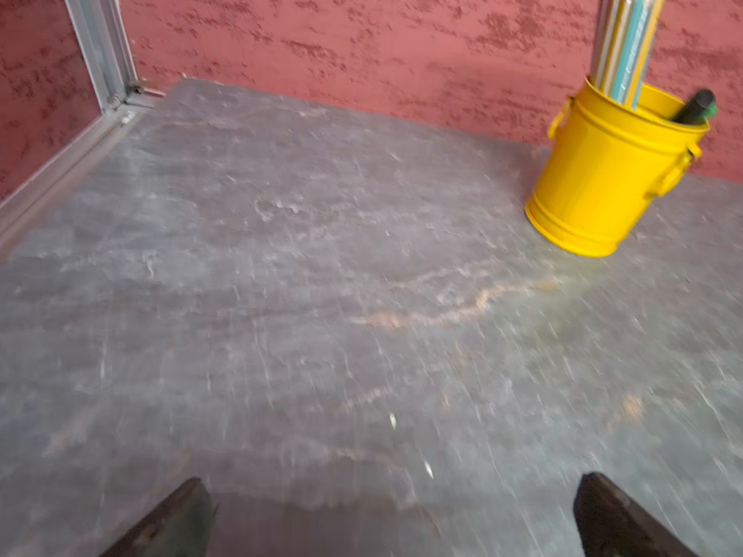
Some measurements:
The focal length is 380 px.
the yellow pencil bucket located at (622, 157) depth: 28.1 cm
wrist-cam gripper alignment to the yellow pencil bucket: 17.1 cm to the right / 3.8 cm up
